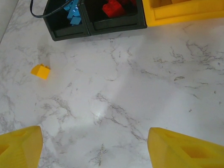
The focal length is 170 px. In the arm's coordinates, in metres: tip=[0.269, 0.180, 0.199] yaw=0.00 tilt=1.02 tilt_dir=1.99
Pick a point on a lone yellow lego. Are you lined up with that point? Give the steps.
Lone yellow lego: at (40, 71)
Going straight down, the gripper lands at: (169, 147)
Offset right in the image ≈ -0.265 m
Offset up in the image ≈ 0.177 m
Image right, in the arm's axes = (cos(yaw), sin(yaw)) = (cos(0.00), sin(0.00)) = (1.000, 0.000)
Image up, in the arm's axes = (-sin(yaw), cos(yaw)) = (0.000, 1.000)
Move = offset right × image right + offset up × image up = -0.265 × (1.000, 0.000) + 0.177 × (0.000, 1.000) = (-0.265, 0.177) m
New position = tip + move = (0.269, 0.180) + (-0.265, 0.177) = (0.004, 0.357) m
Length of the move = √((-0.265)² + 0.177²) = 0.319 m
Lined up (within 0.02 m)? 0.319 ≥ 0.02, so no
